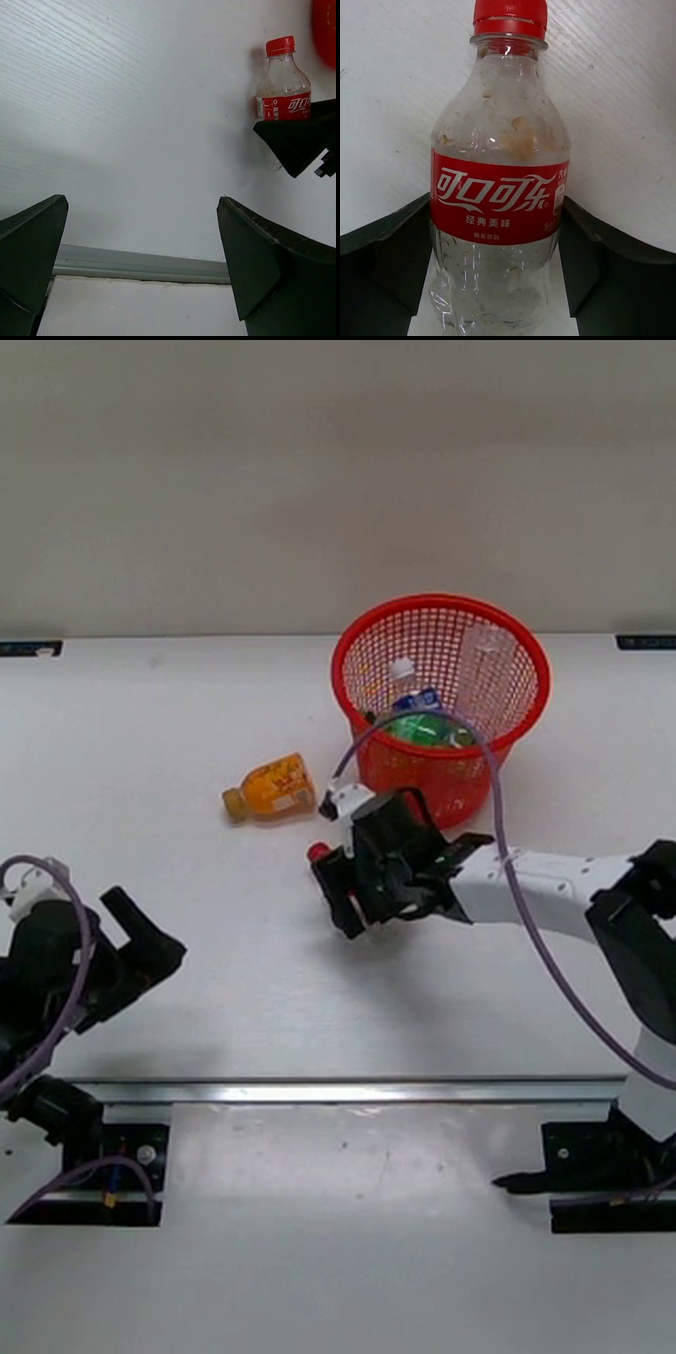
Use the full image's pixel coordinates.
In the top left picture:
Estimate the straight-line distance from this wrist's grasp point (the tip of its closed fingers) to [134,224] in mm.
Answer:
155

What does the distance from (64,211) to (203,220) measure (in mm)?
235

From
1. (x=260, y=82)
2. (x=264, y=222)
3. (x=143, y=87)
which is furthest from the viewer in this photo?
(x=260, y=82)

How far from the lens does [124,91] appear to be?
0.260m

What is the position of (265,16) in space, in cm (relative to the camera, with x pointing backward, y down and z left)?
(-34.3, -18.5, -11.9)

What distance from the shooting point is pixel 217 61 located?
1.033 ft

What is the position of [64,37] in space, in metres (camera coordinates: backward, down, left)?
(-0.223, -0.108, 0.086)

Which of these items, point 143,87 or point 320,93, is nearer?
point 143,87

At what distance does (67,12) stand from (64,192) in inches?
6.03

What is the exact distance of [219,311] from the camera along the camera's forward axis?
40.1cm

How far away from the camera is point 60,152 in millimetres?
237

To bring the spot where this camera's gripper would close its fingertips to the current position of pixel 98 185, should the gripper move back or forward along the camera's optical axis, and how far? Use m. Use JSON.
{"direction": "forward", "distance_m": 0.115}

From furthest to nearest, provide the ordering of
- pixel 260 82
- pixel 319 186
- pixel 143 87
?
pixel 319 186 → pixel 260 82 → pixel 143 87

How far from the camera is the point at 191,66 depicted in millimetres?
297

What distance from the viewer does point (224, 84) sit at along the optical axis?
32.8 cm

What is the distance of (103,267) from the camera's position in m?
0.288

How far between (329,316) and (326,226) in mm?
550

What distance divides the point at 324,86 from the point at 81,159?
0.393m

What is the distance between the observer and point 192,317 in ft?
1.214

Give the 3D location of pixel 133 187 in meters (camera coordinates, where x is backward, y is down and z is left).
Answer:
(-0.286, 0.020, 0.036)

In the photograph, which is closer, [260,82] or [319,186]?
[260,82]

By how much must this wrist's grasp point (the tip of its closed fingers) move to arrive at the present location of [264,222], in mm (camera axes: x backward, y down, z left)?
(44, 2, -51)

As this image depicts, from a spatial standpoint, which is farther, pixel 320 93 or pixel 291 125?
pixel 320 93

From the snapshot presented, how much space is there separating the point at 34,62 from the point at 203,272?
318mm

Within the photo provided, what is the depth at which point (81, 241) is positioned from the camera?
0.871 ft

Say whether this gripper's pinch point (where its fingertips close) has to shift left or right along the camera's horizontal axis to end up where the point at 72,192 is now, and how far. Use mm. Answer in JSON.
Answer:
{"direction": "left", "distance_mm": 74}

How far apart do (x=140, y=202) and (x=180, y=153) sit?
7.1 cm
